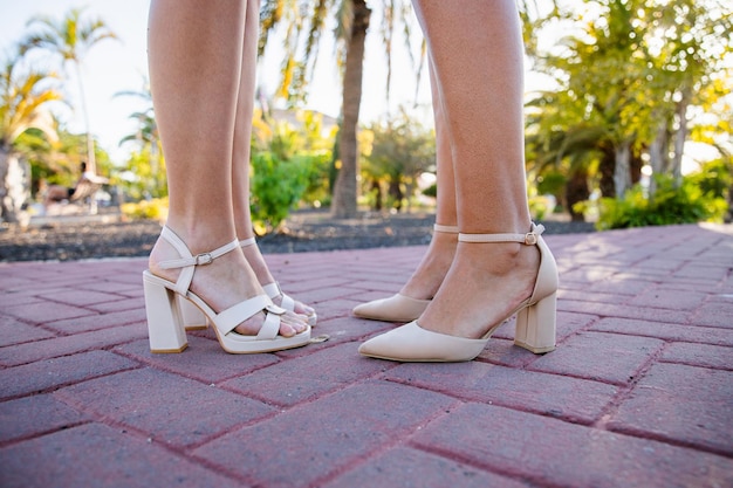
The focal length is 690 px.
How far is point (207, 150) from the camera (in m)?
0.730
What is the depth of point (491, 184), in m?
0.677
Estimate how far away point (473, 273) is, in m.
0.699
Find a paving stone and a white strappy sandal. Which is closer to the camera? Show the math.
Paving stone: at (511, 387), depth ≈ 61.0 cm
White strappy sandal: at (221, 321), depth ≈ 72.4 cm
Comparison: 61.0 < 72.4
Closer: paving stone
